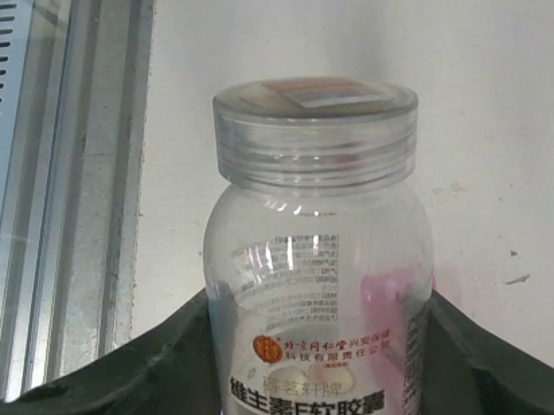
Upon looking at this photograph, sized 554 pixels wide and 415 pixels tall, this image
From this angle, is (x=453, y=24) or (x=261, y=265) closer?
(x=261, y=265)

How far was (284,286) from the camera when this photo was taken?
0.095 metres

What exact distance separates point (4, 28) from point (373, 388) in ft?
1.325

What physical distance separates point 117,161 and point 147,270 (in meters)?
0.079

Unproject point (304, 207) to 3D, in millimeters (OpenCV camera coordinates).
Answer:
(5, 0, 89)

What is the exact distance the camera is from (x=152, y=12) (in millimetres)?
391

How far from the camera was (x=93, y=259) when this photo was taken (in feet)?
1.101

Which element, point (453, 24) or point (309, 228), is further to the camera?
point (453, 24)

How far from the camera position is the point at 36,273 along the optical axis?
0.336 m

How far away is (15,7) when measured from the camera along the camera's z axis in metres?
0.409

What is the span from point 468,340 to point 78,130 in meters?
0.329

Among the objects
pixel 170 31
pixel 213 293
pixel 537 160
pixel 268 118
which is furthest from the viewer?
pixel 170 31

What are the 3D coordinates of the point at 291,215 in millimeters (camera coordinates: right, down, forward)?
(3, 1, 90)

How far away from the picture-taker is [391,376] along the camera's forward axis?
0.107 metres

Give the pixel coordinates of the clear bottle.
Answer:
[316,312]

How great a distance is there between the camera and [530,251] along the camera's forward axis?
0.993 feet

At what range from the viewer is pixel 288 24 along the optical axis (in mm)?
375

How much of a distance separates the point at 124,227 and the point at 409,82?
20.9 cm
